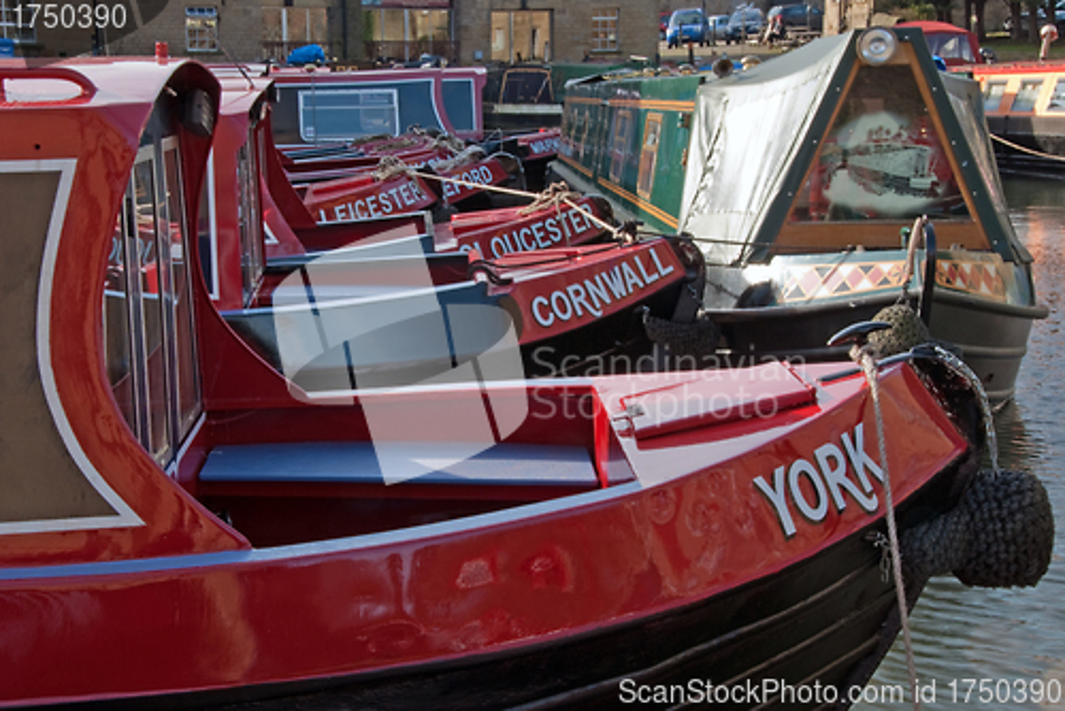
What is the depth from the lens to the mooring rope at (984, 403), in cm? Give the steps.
Edges: (936, 345), (999, 467)
Real size parallel to the image plane ≈ 41.8 cm
Size in the image = √((999 - 936)² + (467 - 345)²) = 137 px
Focal length ≈ 1070 px
Depth = focal length · real size / size in the image = 1070 · 41.8 / 137 = 326.5 cm
